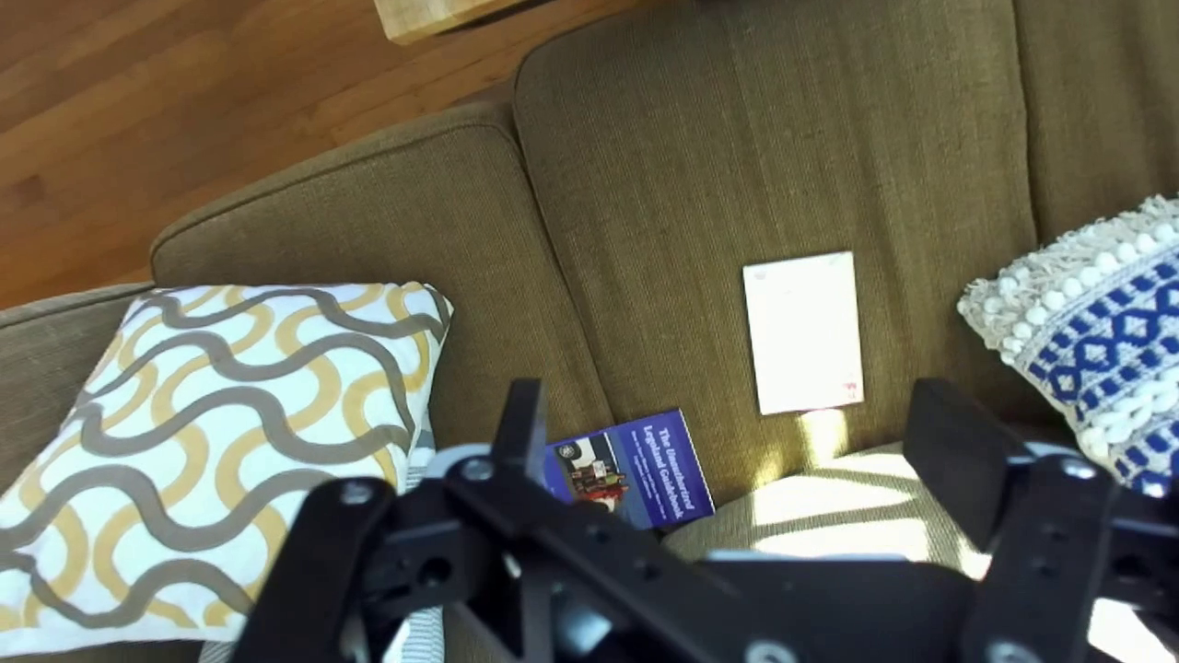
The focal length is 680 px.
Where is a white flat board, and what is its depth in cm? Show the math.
Position in the image: (804, 332)
Edge pixels: (797, 258), (812, 409)
Size in pixels = sqrt((812 - 797)^2 + (409 - 258)^2) = 152 px
Physical size ≈ 18.8 cm
Depth = focal length * physical size / size in pixels = 680 * 18.8 / 152 = 84.1 cm
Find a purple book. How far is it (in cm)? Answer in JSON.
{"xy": [636, 470], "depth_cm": 88.9}
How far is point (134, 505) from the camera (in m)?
0.633
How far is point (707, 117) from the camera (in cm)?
76.5
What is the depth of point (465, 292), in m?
0.874
